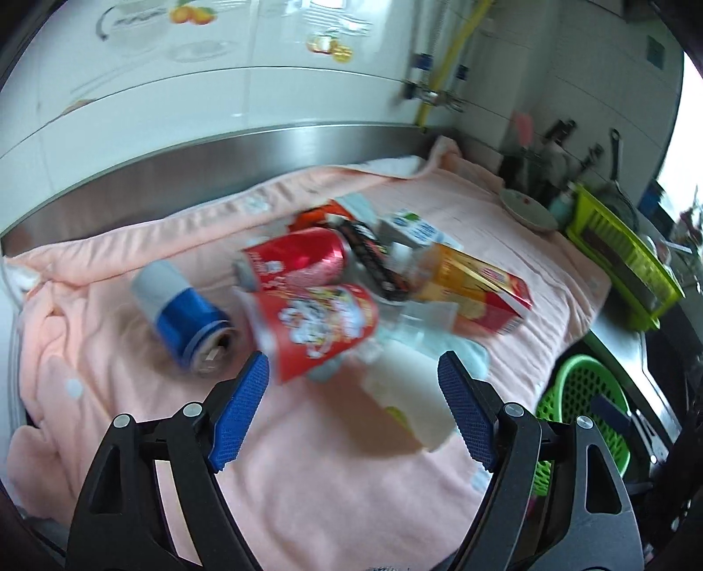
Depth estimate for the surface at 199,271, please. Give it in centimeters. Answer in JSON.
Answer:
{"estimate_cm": 28.8}
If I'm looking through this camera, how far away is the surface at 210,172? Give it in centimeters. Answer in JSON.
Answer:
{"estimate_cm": 34.0}
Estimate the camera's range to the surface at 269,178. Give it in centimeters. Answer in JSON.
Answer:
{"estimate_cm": 41.6}
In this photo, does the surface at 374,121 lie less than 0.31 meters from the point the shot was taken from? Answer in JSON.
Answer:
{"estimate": false}
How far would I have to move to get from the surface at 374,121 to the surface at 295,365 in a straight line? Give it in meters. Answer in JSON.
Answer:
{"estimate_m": 0.528}
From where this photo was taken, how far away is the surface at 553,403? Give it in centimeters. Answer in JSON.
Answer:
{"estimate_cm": 28.6}
